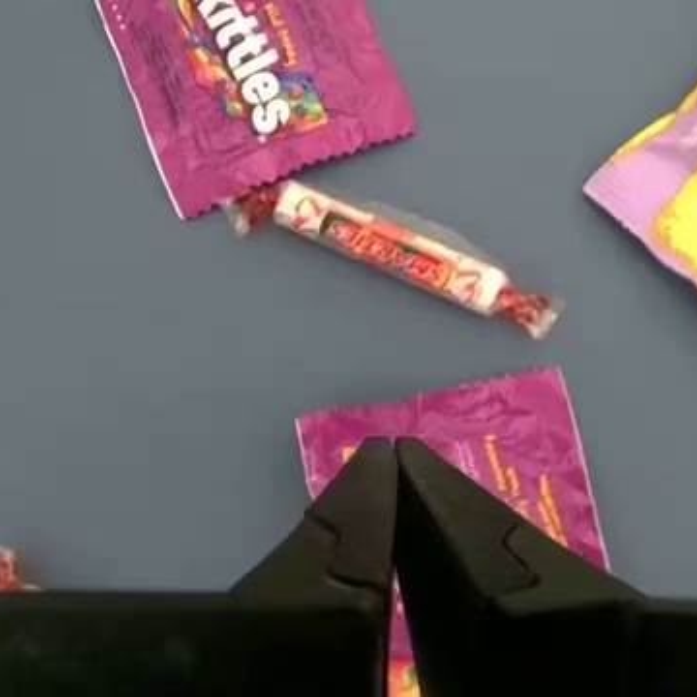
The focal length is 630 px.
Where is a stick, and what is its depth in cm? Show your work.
Pixel: (384, 231)
Endpoints: (244, 196), (558, 306)
Span in pixels = √((558 - 244)² + (306 - 196)²) = 333 px
Real span ≈ 9.1 cm
Distance = focal length × real span / span in pixels = 630 × 9.1 / 333 = 17.2 cm
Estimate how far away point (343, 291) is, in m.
0.172
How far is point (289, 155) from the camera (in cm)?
17.4
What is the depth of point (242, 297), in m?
0.172
